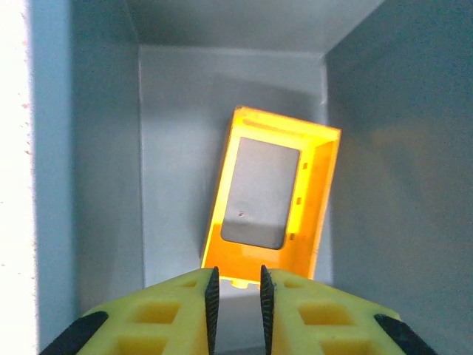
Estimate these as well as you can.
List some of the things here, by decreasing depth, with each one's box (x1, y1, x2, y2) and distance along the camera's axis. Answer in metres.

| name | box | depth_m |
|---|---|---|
| yellow plastic case | [202, 106, 341, 288] | 0.190 |
| gray plastic bin | [32, 0, 473, 354] | 0.170 |

